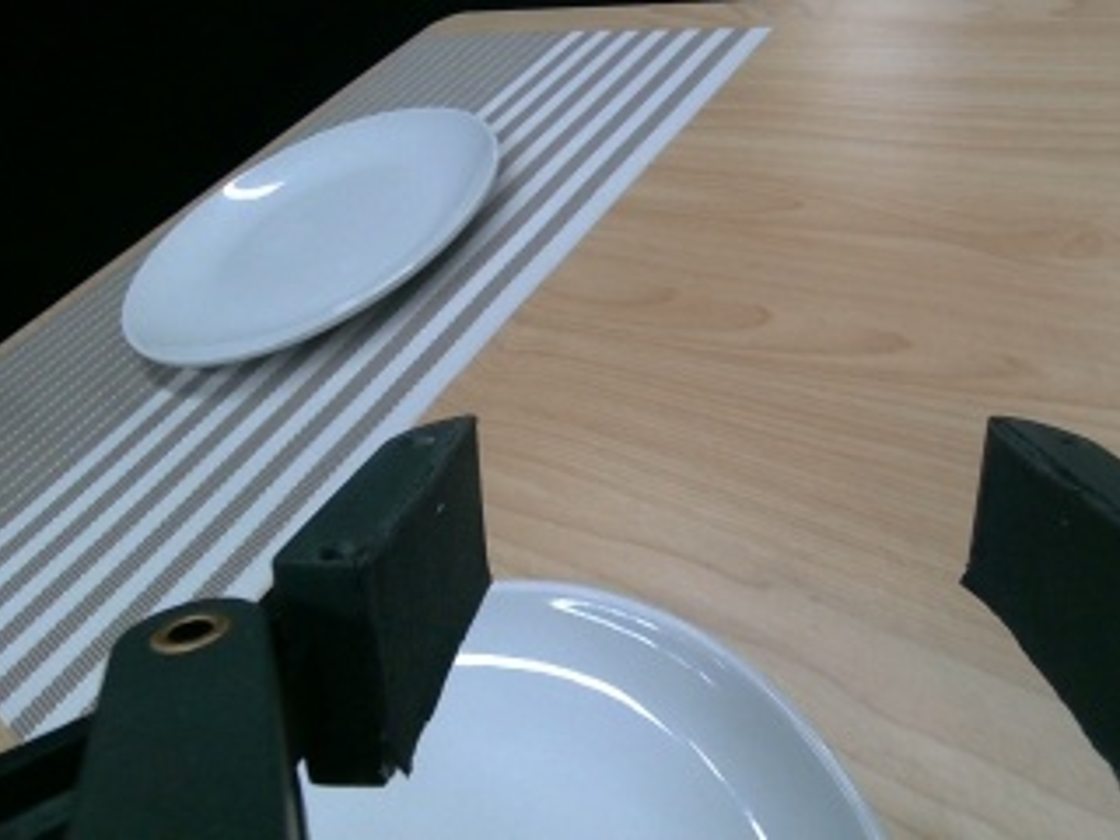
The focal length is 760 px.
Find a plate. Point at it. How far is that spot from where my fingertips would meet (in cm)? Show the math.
Where the fingertips would meet: at (727, 463), depth: about 11.2 cm
Plate: at (320, 229), depth: about 40.8 cm
Forward = object depth - fingertip depth = 40.8 - 11.2 = 29.6 cm
Right of the fingertips: about -19.6 cm
Down from the fingertips: about -10.9 cm
Straight-line distance = sqrt(forward^2 + right^2 + down^2) = sqrt(29.6^2 + (-19.6)^2 + (-10.9)^2) = 37.1 cm
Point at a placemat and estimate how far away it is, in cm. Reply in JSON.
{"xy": [131, 474], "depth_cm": 31.4}
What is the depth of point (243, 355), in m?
0.32
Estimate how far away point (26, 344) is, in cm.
42.5
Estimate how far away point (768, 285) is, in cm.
28.0
